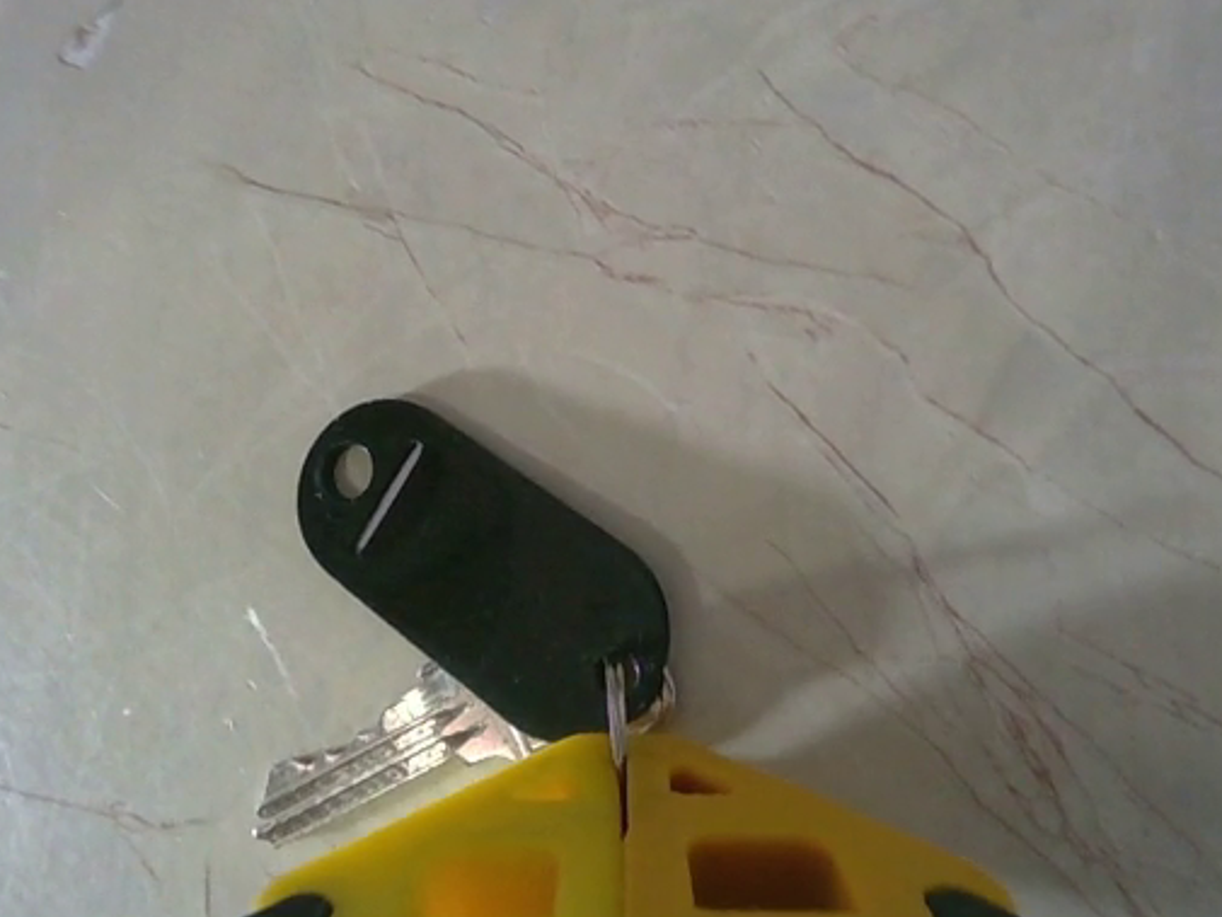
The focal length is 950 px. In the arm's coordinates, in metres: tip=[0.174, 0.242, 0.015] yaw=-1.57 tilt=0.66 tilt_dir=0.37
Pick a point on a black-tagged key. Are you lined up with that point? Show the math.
Black-tagged key: at (487, 574)
Going straight down, the gripper lands at: (638, 780)
Offset right in the picture ≈ -0.016 m
Offset up in the picture ≈ 0.022 m
Picture right, in the arm's axes = (cos(yaw), sin(yaw)) = (cos(-1.57), sin(-1.57)) = (0.001, -1.000)
Picture up, in the arm's axes = (-sin(yaw), cos(yaw)) = (1.000, 0.001)
Move = offset right × picture right + offset up × picture up = -0.016 × (0.001, -1.000) + 0.022 × (1.000, 0.001) = (0.022, 0.016) m
Target = tip + move = (0.174, 0.242) + (0.022, 0.016) = (0.196, 0.258) m
Length of the move = √(0.022² + 0.016²) = 0.027 m
Lined up (within 0.02 m)? 0.027 ≥ 0.02, so no
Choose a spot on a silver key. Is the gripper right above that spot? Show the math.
Silver key: at (439, 722)
Going straight down, the gripper lands at: (638, 780)
Offset right in the picture ≈ -0.023 m
Offset up in the picture ≈ 0.005 m
Picture right, in the arm's axes = (cos(yaw), sin(yaw)) = (cos(-1.57), sin(-1.57)) = (0.001, -1.000)
Picture up, in the arm's axes = (-sin(yaw), cos(yaw)) = (1.000, 0.001)
Move = offset right × picture right + offset up × picture up = -0.023 × (0.001, -1.000) + 0.005 × (1.000, 0.001) = (0.005, 0.023) m
Target = tip + move = (0.174, 0.242) + (0.005, 0.023) = (0.179, 0.265) m
Length of the move = √(0.005² + 0.023²) = 0.024 m
Lined up (within 0.02 m)? 0.024 ≥ 0.02, so no
